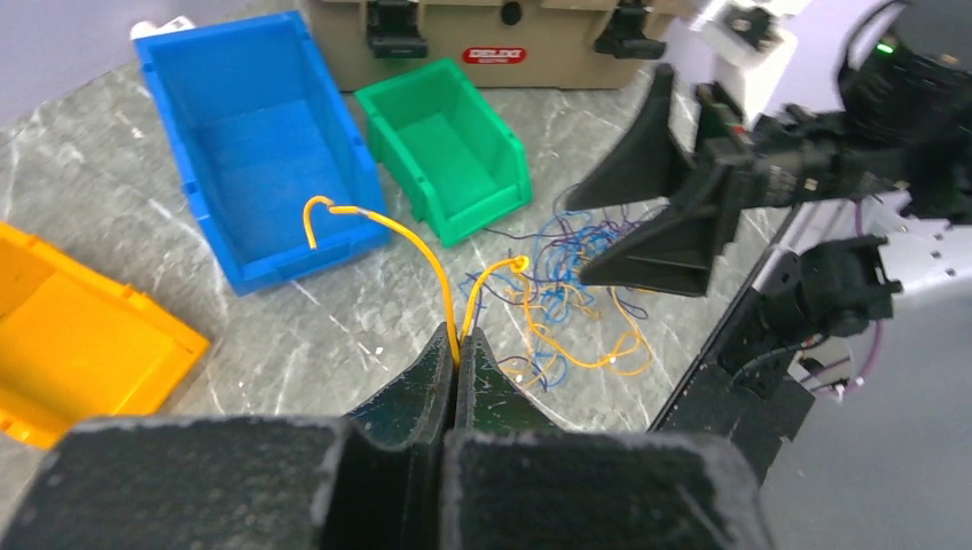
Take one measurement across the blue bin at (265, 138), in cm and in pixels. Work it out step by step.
Actual size ~ 15.0 cm
Edges: (179, 172), (348, 113)
Size in pixels = sqrt((348 - 179)**2 + (172 - 113)**2) = 179 px
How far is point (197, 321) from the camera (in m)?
0.47
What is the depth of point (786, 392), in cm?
55.0
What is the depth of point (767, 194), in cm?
29.0
